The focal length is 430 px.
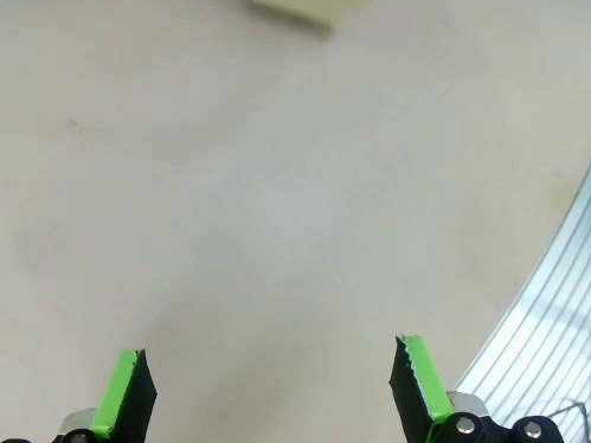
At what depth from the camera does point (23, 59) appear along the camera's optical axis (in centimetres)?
33.0

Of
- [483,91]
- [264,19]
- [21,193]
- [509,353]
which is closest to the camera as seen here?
[21,193]

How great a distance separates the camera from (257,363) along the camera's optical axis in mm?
353

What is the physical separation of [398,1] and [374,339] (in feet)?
1.094

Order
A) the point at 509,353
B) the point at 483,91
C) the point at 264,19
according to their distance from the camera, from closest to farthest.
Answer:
1. the point at 264,19
2. the point at 483,91
3. the point at 509,353

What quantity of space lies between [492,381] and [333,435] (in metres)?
0.310

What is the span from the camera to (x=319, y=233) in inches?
14.47

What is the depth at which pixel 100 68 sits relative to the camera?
343 millimetres

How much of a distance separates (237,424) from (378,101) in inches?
12.53

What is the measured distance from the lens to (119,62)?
1.136ft

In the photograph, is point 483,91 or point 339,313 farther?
point 483,91

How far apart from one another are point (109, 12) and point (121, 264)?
237 millimetres

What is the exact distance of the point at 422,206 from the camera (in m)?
0.386

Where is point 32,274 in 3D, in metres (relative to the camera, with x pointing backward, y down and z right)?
(-0.324, 0.044, -0.228)

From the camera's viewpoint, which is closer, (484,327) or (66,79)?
(66,79)

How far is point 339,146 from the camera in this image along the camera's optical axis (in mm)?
375

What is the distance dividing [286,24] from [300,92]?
0.071m

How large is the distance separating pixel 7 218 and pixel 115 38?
0.191 m

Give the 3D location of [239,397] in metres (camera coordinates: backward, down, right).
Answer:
(-0.348, 0.152, -0.047)

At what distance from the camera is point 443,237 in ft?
1.273

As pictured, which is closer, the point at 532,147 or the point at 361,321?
the point at 361,321

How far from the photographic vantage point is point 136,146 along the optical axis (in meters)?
0.346

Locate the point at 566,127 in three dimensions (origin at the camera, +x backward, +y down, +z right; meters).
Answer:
(-0.425, -0.112, 0.317)
